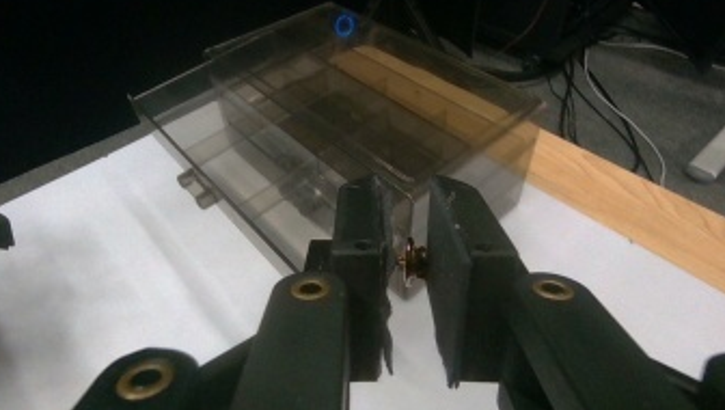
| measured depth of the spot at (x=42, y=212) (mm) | 405 |
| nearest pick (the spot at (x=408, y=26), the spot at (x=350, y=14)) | spot at (x=350, y=14) |
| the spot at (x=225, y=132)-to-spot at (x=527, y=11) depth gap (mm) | 1022 |
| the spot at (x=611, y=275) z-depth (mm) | 339 |
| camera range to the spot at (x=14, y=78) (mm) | 1052 |
